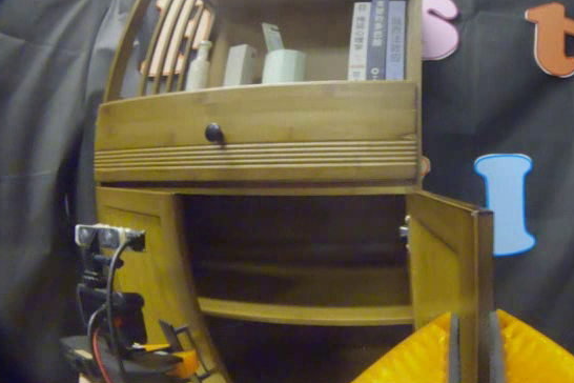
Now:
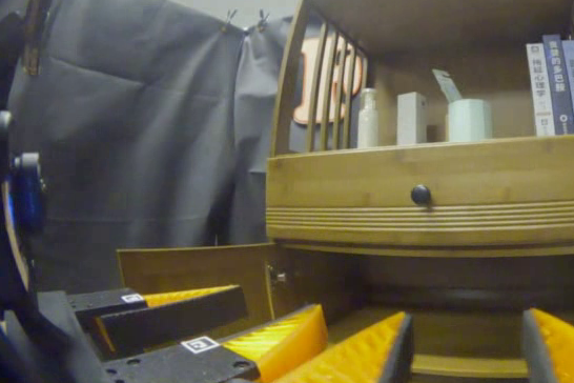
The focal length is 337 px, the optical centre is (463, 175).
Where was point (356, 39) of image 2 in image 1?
out of view
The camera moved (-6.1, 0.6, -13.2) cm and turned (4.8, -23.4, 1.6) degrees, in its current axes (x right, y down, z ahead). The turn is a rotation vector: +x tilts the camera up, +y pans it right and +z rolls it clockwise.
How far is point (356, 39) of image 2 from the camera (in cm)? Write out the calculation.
Match in image 1: out of view, so can't triangulate
Estimated depth ≈ 86.0 cm
